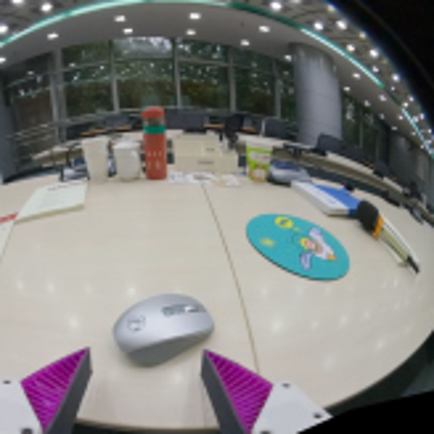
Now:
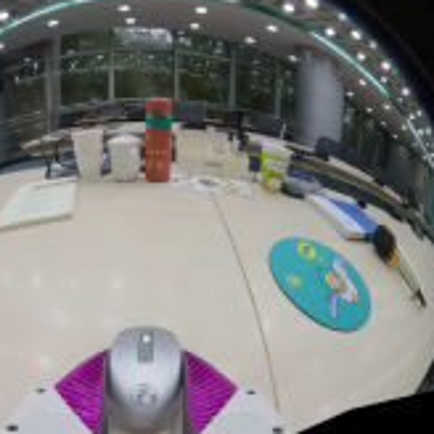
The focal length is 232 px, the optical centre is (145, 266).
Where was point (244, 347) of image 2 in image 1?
[218, 285]
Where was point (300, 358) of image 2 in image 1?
[270, 295]
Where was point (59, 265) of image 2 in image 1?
[75, 239]
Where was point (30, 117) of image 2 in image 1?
[36, 130]
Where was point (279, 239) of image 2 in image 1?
[258, 214]
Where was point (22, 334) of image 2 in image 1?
[45, 283]
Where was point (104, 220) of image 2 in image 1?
[111, 209]
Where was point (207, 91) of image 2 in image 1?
[210, 97]
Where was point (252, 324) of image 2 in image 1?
[226, 270]
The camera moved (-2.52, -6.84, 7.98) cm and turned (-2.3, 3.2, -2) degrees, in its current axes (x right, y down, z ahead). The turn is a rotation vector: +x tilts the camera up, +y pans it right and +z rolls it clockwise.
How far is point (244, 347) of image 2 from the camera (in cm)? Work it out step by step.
Match in image 1: (218, 285)
Lens distortion: too large to triangulate
Estimated depth ~ 21.3 cm
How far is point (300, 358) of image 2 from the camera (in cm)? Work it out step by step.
Match in image 1: (270, 295)
Lens distortion: too large to triangulate
Estimated depth ~ 19.4 cm
